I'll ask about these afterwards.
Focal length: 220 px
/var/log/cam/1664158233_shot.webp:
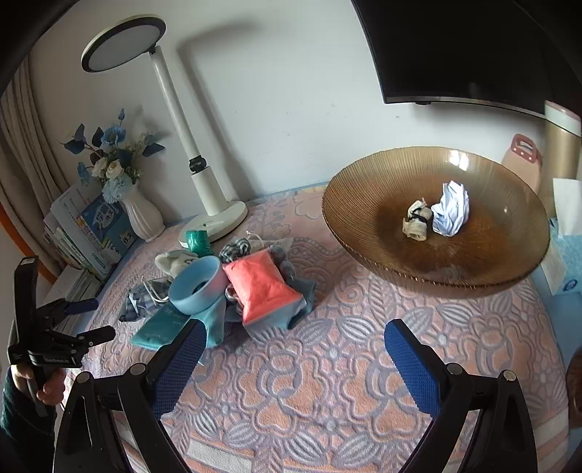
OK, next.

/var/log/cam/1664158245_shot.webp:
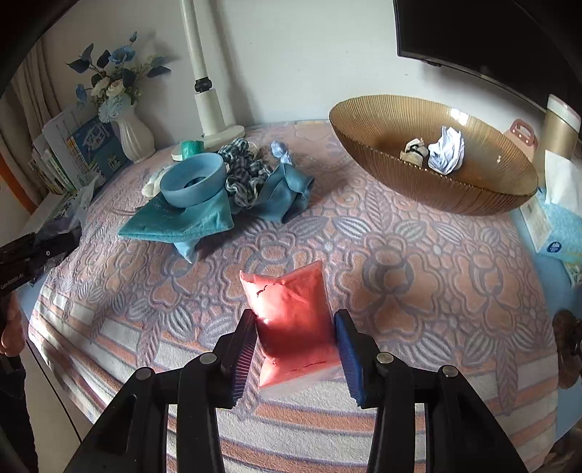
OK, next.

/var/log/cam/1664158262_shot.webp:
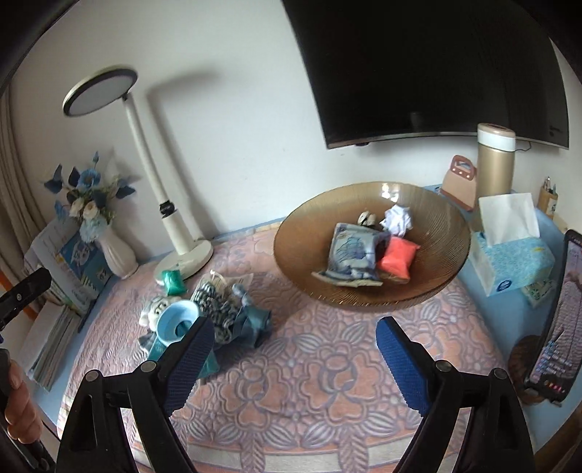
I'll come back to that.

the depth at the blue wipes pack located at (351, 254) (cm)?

28.3 centimetres

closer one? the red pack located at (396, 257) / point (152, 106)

the red pack located at (396, 257)

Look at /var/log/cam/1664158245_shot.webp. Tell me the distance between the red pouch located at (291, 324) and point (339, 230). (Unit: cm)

12.0 centimetres

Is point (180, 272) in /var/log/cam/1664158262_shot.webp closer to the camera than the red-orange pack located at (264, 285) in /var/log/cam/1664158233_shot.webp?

no

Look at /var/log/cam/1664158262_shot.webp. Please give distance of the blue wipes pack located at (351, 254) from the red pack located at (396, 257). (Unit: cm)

6.8 centimetres

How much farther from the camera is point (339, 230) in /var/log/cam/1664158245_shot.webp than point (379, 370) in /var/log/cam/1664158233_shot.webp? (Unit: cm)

4.2 centimetres

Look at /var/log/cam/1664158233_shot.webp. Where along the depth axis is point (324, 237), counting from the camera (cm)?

30.7 centimetres

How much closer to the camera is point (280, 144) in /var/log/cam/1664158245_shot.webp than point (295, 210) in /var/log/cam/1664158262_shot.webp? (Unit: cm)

15.8 centimetres

